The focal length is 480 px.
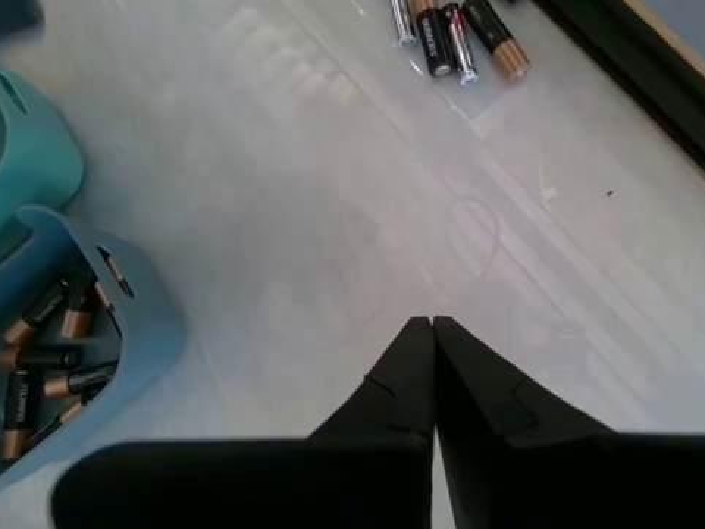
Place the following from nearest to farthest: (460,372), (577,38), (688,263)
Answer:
(460,372) < (688,263) < (577,38)

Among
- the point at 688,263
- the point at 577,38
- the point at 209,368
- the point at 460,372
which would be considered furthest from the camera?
the point at 209,368

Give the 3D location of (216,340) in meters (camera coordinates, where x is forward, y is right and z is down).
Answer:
(0.277, -0.076, 0.043)

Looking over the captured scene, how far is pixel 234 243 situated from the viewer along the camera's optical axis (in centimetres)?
28.0

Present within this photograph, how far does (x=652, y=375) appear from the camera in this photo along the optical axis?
0.216 meters

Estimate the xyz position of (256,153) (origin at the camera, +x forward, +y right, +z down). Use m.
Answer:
(0.282, -0.055, -0.064)

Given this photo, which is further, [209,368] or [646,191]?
[209,368]

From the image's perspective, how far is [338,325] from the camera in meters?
0.259

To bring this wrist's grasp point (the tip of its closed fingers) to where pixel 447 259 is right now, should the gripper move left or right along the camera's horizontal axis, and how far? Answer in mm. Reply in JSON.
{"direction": "right", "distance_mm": 32}

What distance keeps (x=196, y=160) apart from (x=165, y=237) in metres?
0.049

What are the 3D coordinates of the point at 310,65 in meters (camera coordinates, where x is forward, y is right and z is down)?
(0.278, -0.024, -0.115)

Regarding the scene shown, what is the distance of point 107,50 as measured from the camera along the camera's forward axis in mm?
316

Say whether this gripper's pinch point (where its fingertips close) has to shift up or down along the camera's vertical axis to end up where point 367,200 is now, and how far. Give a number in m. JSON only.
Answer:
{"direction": "up", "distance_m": 0.053}

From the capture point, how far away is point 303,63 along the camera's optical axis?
0.279 metres

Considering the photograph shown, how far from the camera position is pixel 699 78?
21.0cm

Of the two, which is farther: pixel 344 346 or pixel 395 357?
pixel 344 346

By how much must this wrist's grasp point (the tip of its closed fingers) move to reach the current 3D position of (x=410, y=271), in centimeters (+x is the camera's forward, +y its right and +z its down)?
(14.3, 1.3, -1.5)

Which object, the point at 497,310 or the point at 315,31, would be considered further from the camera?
the point at 315,31

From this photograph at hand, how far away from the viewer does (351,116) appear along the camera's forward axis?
26.8cm

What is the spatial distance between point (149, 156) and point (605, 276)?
26.8cm

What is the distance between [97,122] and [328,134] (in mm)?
155

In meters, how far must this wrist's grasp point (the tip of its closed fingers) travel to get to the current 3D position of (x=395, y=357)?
0.027

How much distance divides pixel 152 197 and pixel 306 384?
147 mm

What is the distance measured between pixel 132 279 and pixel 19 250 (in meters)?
0.072

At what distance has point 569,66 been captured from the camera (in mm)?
239

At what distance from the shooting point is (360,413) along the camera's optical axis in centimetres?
6.4

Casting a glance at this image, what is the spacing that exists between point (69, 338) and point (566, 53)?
323mm
